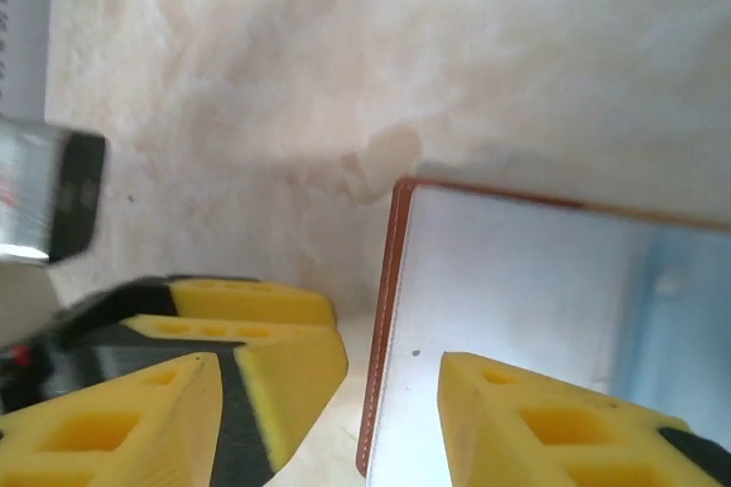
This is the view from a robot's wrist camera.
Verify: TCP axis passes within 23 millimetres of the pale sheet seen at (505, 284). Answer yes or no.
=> no
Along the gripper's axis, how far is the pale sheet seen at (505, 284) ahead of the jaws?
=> 5 centimetres.
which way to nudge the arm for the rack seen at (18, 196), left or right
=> Left for the rack seen at (18, 196).
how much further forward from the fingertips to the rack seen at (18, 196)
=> The rack seen at (18, 196): 6 centimetres.
